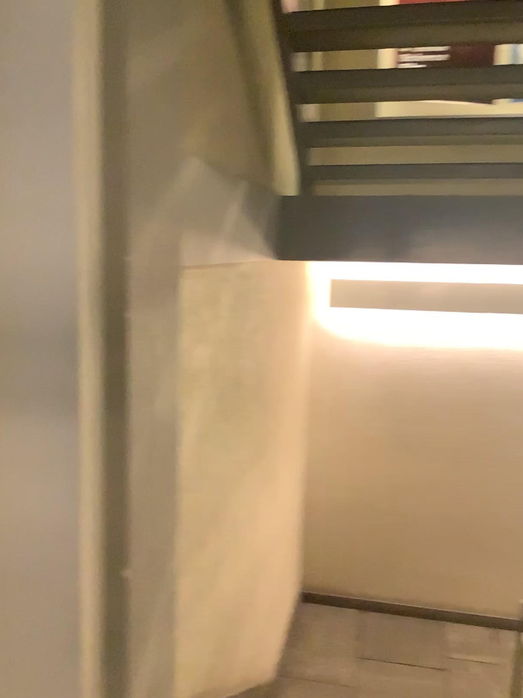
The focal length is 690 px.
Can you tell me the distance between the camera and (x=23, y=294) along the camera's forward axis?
169 centimetres

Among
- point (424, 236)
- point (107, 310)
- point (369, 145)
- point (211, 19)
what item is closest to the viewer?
point (107, 310)

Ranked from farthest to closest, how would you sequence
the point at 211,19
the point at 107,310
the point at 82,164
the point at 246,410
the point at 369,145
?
the point at 369,145 > the point at 246,410 > the point at 211,19 > the point at 107,310 > the point at 82,164

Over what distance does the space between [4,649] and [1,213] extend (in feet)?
3.81

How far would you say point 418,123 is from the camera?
3.31 m

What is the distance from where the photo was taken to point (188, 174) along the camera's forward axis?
6.85ft

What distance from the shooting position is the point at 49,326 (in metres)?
1.69

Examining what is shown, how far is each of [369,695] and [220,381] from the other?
2251 millimetres

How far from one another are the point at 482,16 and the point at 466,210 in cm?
112

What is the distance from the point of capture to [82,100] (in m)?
1.59

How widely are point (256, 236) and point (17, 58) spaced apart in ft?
5.01

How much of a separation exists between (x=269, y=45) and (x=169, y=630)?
2323 mm

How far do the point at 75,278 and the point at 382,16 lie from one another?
190 centimetres

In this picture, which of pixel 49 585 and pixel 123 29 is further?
pixel 49 585

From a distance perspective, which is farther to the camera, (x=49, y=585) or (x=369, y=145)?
(x=369, y=145)

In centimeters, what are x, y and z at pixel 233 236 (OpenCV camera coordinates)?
(-11, -43, 265)

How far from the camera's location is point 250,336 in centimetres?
327

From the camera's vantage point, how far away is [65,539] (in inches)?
69.4

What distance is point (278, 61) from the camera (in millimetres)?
2983

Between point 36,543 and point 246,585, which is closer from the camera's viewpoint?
point 36,543

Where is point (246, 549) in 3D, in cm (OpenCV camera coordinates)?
(-7, 94, 324)

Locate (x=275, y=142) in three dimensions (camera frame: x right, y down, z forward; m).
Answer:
(0.07, -1.01, 3.35)

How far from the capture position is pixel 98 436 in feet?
5.70
